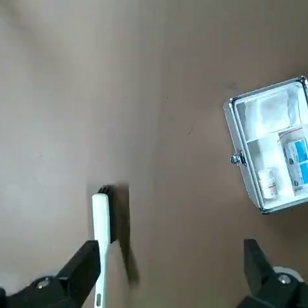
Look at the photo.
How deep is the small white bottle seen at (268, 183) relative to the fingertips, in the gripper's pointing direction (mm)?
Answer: About 352 millimeters.
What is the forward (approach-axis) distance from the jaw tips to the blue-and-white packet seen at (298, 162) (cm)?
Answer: Close to 36.7 centimeters.
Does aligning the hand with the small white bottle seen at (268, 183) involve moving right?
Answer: yes
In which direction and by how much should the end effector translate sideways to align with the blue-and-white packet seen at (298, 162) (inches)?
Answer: 9.5 inches to the right or so.
